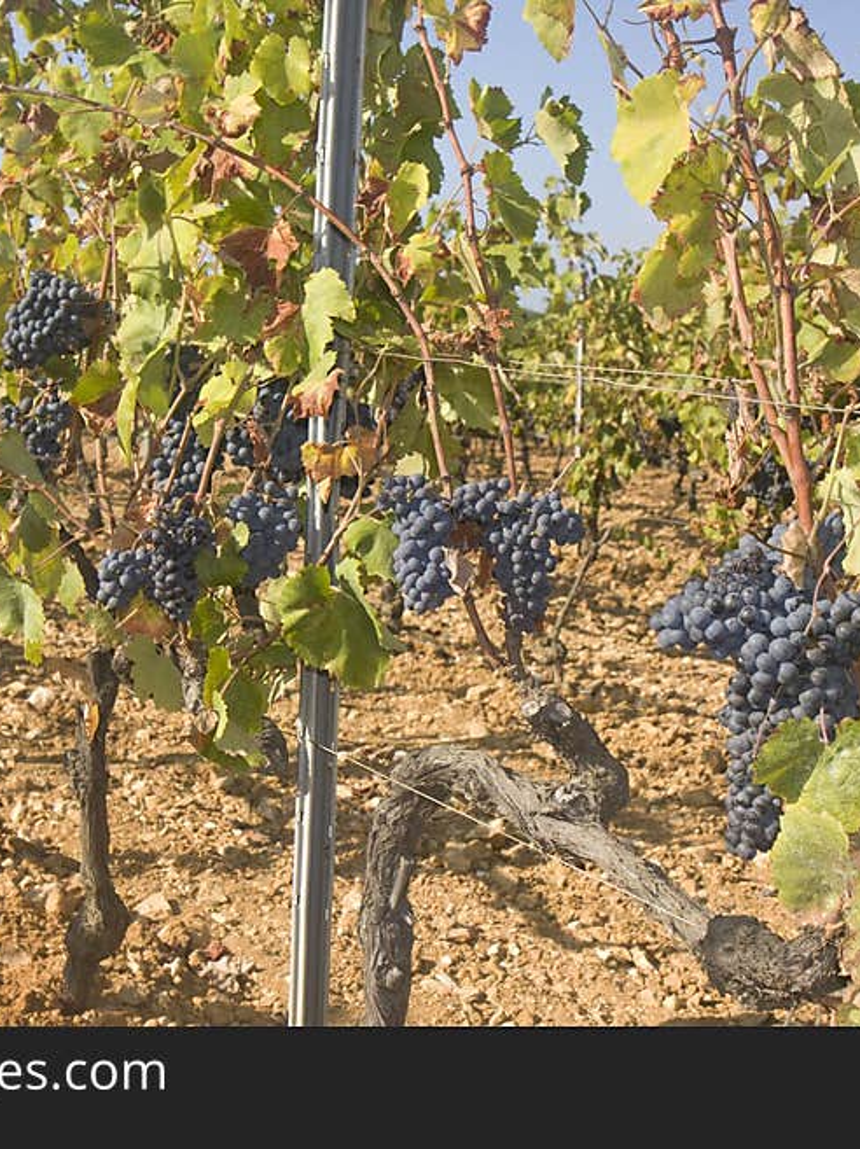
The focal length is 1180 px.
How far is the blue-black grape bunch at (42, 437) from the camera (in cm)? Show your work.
Opposite edges: (6, 402), (58, 469)
Actual size: about 20.9 cm
Size in pixels = sqrt((58 - 6)^2 + (469 - 402)^2) = 85 px
Distance from the camera = focal length * actual size / size in pixels = 1180 * 20.9 / 85 = 290.1 cm
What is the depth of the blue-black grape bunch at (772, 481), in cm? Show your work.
Opposite edges: (753, 470), (793, 497)
Actual size: about 16.7 cm
Size in pixels = sqrt((793 - 753)^2 + (497 - 470)^2) = 48 px
Distance from the camera = focal length * actual size / size in pixels = 1180 * 16.7 / 48 = 410.5 cm
